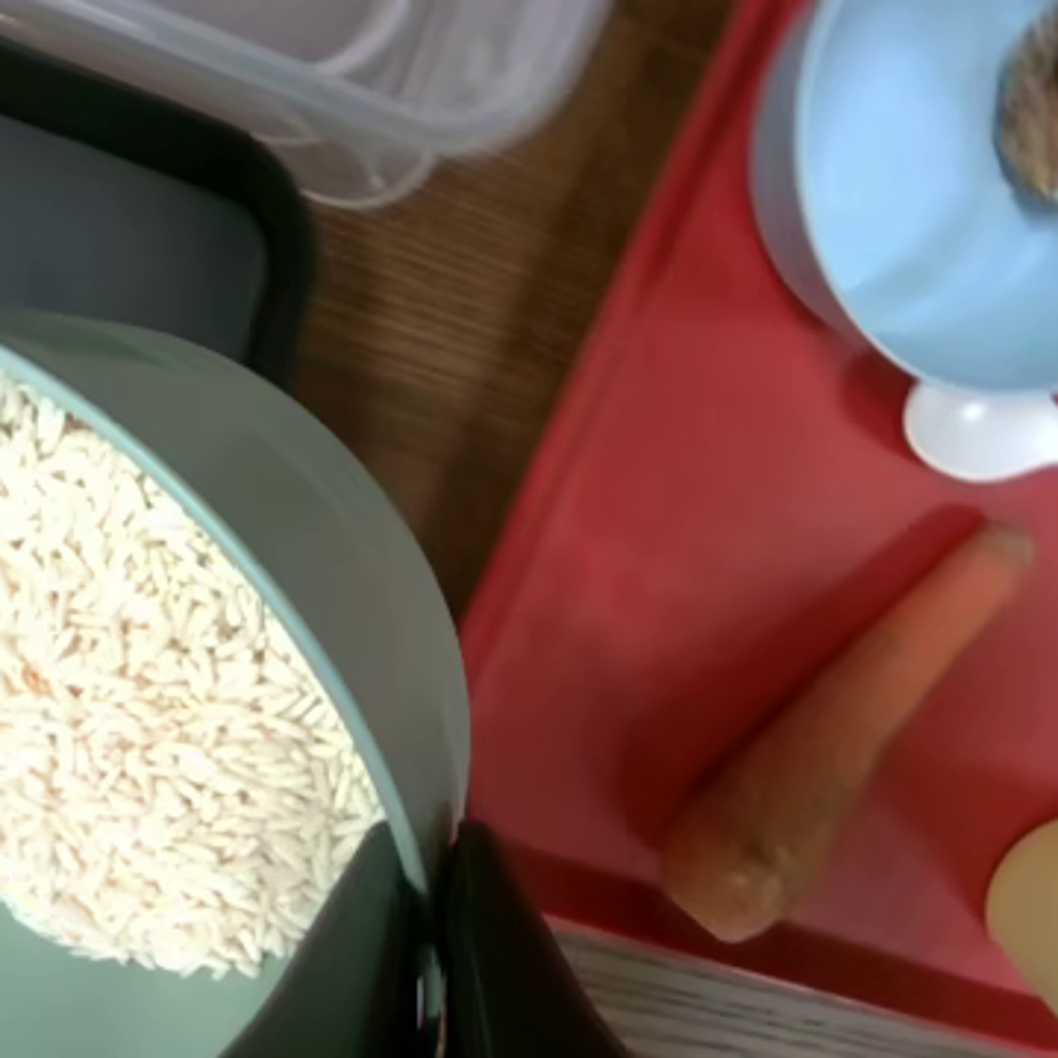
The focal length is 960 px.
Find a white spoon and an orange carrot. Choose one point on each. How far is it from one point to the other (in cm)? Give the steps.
White spoon: pixel (983, 439), depth: about 26.1 cm
Orange carrot: pixel (753, 833), depth: about 26.0 cm
Offset in the image plane: about 12.5 cm
Depth offset = 26.1 - 26.0 = 0.1 cm
Straight-line distance = sqrt(offset in the image plane^2 + depth offset^2) = sqrt(12.5^2 + 0.1^2) = 12.5 cm
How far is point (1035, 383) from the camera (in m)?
0.235
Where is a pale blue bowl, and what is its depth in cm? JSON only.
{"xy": [1003, 292], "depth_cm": 25.3}
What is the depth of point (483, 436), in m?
0.252
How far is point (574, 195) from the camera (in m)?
0.241
